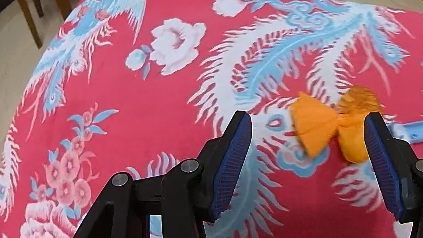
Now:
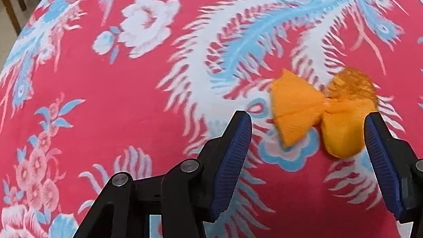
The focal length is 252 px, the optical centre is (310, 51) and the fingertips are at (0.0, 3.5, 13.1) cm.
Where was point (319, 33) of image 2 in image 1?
[332, 57]
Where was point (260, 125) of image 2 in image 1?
[278, 137]
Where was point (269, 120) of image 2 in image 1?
[286, 133]
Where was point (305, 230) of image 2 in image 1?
[314, 227]
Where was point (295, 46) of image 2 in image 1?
[310, 68]
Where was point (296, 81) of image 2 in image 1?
[311, 100]
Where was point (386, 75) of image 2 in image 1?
[390, 95]
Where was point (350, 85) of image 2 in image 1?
[359, 101]
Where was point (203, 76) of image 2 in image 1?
[229, 94]
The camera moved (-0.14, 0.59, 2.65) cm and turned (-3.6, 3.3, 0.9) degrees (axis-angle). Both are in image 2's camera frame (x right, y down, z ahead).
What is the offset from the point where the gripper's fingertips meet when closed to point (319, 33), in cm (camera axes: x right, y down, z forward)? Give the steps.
In image 1: (332, 57)
Lens distortion: small
With the camera's turn undone = (332, 57) rotated by (3.6, -3.3, -0.9) degrees = (317, 41)
Parallax in y = 41 − 33 = 8 px, too small to triangulate
Estimated depth ≈ 21.6 cm
Right of the camera = (x − centre x) × depth ÷ focal length = (319 − 310) × 21.6 ÷ 252 = 0.8 cm
Down from the camera = (y − centre y) × depth ÷ focal length = (33 − 51) × 21.6 ÷ 252 = -1.5 cm
Offset = (right, down, depth) − fingertips = (0.8, -1.5, 21.6) − (0.0, 3.5, 13.1) = (0.8, -5.0, 8.5) cm
Between the fingers? no
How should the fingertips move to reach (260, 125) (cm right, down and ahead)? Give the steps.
In image 1: (278, 137)
Lens distortion: small
With the camera's turn undone = (278, 137) rotated by (3.6, -3.3, -0.9) degrees = (265, 121)
Parallax in x = 265 − 260 = 5 px, too small to triangulate
Estimated depth ≈ 15.1 cm
Right of the camera ≈ -3.1 cm
Down from the camera ≈ 4.6 cm
Offset = (right, down, depth) − fingertips = (-3.1, 4.6, 15.1) − (0.0, 3.5, 13.1) = (-3.1, 1.1, 2.0) cm
Between the fingers? no
